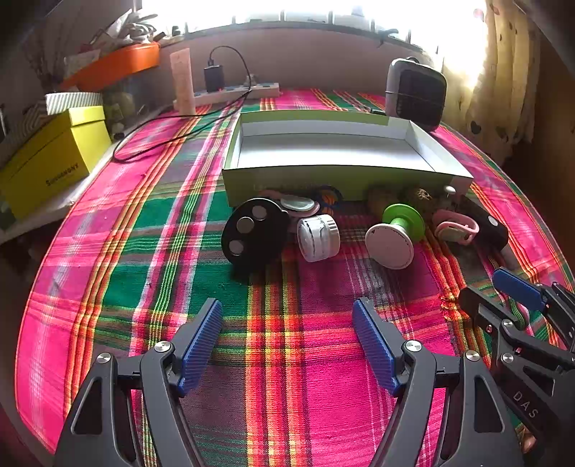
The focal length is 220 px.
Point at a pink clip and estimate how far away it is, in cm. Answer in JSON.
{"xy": [458, 227], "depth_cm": 14.1}
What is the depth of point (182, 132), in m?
0.295
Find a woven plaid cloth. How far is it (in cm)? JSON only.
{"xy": [288, 391], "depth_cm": 9.2}
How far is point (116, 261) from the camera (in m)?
0.141
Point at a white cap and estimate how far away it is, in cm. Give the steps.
Position in the image: (318, 234)
Opposite edges: (314, 216), (323, 259)
Span in the image = sqrt((323 - 314)**2 + (259 - 216)**2) = 44 px
Real span ~ 2.5 cm
Distance from the camera = focal length * real span / span in the image = 220 * 2.5 / 44 = 12.5 cm
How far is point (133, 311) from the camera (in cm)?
11.5
